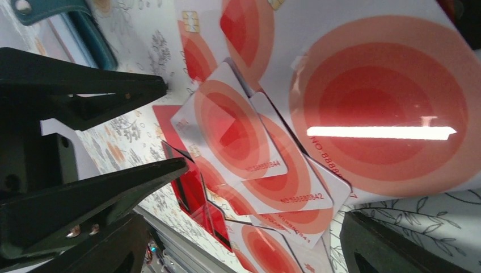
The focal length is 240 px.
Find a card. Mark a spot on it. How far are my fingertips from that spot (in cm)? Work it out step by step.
Where the fingertips would meet: at (246, 225), depth ~ 9.5 cm
Card: at (216, 121), depth ~ 12.9 cm
Forward = object depth - fingertip depth = 12.9 - 9.5 = 3.4 cm
Right of the fingertips ~ -1.5 cm
Down from the fingertips ~ -4.3 cm
Total distance = sqrt(forward**2 + right**2 + down**2) = sqrt(3.4**2 + (-1.5)**2 + (-4.3)**2) = 5.7 cm
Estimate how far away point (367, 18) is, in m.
0.061
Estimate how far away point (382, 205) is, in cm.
8.4
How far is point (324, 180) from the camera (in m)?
0.095
